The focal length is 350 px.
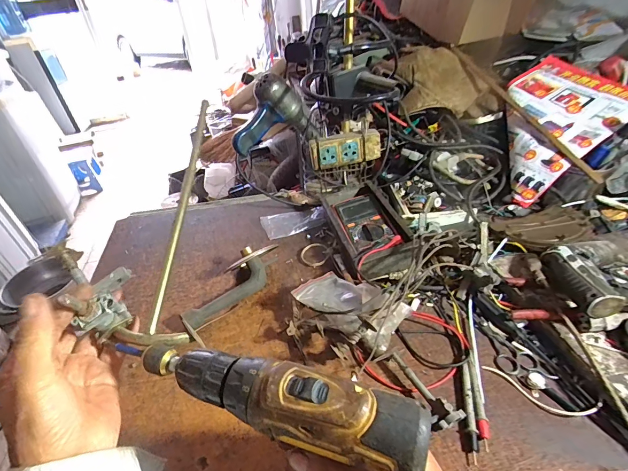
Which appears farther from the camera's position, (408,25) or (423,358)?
(408,25)

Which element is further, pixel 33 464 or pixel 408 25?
pixel 408 25

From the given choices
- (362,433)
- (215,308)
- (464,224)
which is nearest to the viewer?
(362,433)

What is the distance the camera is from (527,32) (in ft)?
2.827

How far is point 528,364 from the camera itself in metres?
0.455

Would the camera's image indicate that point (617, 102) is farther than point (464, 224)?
Yes

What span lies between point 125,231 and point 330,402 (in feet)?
2.058

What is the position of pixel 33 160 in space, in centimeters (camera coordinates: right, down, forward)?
(-170.1, -45.4, 203.3)

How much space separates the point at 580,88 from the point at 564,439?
2.424 ft

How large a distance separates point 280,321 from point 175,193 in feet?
6.590

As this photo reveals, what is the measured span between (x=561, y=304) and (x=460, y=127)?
43.1 centimetres

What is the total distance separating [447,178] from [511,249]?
18.8 cm

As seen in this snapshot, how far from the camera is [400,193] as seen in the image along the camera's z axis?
72.2 cm

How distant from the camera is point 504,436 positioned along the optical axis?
38.6cm

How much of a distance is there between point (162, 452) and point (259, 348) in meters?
0.164

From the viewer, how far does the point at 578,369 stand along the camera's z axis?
17.03 inches

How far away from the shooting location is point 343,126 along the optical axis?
28.07 inches

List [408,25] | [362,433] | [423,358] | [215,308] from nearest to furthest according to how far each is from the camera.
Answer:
[362,433]
[423,358]
[215,308]
[408,25]

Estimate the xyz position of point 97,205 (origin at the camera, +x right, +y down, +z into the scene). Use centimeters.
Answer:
(-160.5, -22.1, 249.4)

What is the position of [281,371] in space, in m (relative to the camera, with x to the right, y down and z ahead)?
(-0.023, 0.092, 0.232)

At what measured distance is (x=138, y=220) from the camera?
72.5cm

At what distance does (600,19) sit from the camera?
108.9cm

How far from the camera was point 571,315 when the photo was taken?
1.545 ft
